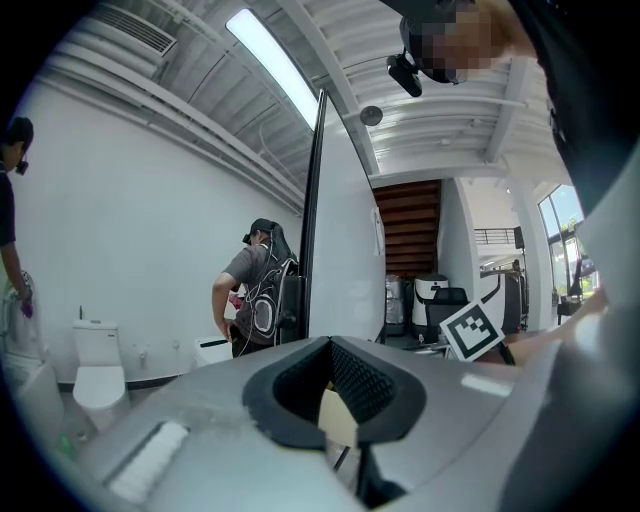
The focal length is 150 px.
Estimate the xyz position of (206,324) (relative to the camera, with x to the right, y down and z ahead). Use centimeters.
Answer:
(-137.6, 77.9, 143.8)

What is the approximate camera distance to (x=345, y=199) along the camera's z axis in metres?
0.384

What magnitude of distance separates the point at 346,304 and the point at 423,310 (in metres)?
2.450

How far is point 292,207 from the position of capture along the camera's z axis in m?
2.809

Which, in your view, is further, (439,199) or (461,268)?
(439,199)

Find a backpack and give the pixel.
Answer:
[258, 291]

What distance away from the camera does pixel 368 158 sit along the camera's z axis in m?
1.658

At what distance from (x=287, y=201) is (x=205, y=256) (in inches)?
65.85

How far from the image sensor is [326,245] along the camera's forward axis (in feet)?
0.880

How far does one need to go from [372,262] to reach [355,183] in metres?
0.369

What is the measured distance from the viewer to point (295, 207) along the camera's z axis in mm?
2868

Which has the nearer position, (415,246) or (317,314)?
(317,314)

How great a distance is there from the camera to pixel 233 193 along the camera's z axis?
1891mm

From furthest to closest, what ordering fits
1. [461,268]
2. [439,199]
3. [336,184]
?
[439,199]
[461,268]
[336,184]

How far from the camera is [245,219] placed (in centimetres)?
206.5

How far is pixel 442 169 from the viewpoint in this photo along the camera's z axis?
4.892ft

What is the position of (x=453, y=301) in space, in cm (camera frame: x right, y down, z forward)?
(131.7, 43.5, 122.0)

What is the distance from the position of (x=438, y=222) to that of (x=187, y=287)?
3.840 m
